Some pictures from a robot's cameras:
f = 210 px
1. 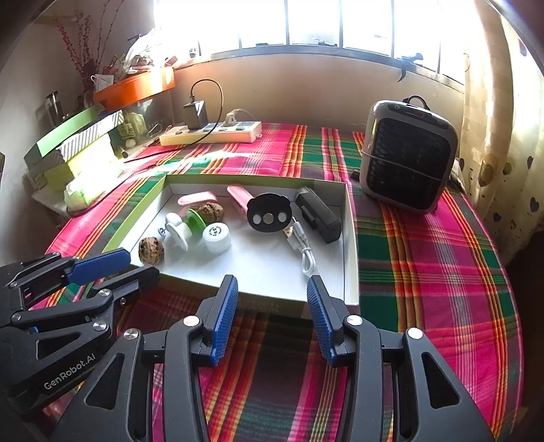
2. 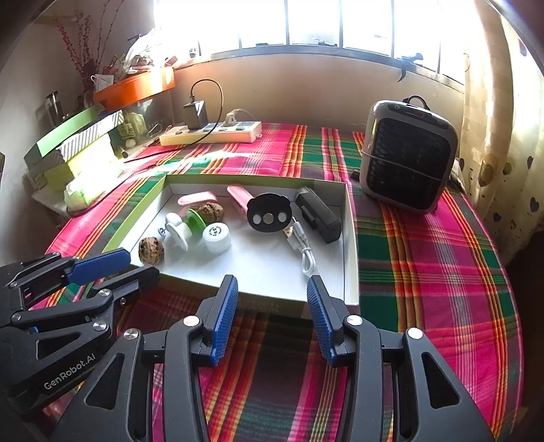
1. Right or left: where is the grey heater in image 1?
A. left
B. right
B. right
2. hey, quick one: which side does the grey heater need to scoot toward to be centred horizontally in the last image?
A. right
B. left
B. left
